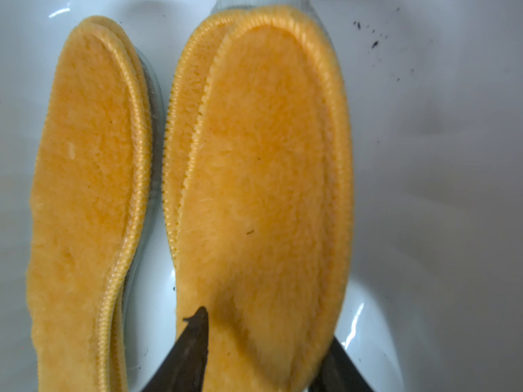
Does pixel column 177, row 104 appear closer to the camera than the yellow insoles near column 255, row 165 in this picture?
Nope
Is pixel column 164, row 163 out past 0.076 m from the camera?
Yep
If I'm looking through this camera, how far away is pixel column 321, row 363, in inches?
2.7 in
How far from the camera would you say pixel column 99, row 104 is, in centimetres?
10.5 cm
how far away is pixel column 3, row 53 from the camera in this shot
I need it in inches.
4.9 in
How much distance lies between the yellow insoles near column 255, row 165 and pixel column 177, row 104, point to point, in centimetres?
5.1 cm
